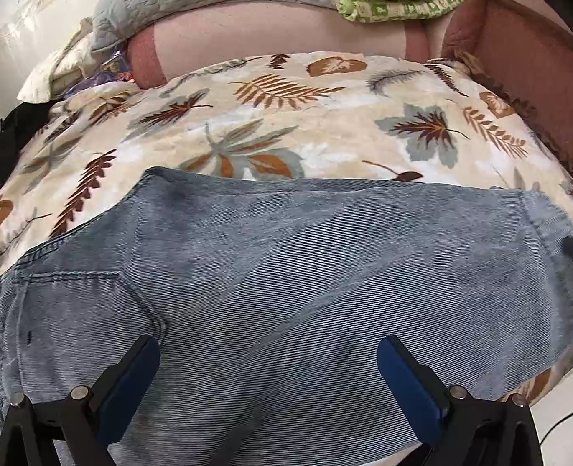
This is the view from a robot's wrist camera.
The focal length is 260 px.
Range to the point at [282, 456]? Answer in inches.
3.9 in

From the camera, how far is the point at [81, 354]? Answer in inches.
4.5 in

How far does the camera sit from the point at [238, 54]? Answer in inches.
19.4 in

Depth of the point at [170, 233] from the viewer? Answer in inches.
7.0 in

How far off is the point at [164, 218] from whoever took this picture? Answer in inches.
7.2 in

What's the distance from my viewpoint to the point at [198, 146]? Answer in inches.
10.9 in

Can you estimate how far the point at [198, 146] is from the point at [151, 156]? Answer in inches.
2.5 in

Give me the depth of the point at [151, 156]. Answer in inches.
10.9 in

